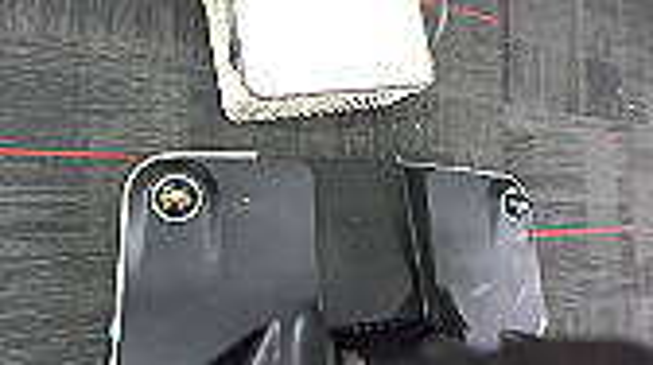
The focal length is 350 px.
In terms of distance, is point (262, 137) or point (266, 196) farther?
point (262, 137)

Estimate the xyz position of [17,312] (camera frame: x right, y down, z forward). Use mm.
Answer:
(-491, 195, 558)

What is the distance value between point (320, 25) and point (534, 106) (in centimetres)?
80.2

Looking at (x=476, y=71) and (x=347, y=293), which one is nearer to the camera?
(x=347, y=293)

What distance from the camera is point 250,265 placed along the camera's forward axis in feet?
1.418

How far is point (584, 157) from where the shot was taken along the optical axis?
115.2 centimetres

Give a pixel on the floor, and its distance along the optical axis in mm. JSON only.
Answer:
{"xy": [79, 99], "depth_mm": 604}

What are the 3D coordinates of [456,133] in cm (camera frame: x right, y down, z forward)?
(36.4, -15.7, 94.2)

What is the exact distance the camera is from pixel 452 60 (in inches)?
37.22

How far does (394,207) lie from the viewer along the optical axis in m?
0.574

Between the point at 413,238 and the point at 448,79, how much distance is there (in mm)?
564

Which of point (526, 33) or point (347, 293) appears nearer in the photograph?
point (347, 293)

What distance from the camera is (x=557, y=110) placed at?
1.107 metres

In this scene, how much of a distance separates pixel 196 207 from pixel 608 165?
4.570ft

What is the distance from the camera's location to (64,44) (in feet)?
1.960

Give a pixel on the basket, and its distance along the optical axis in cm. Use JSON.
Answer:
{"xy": [324, 52], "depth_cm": 60.4}

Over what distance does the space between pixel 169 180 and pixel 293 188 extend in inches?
6.06

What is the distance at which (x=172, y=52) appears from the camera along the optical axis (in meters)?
0.665

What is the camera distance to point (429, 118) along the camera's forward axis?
0.908 meters
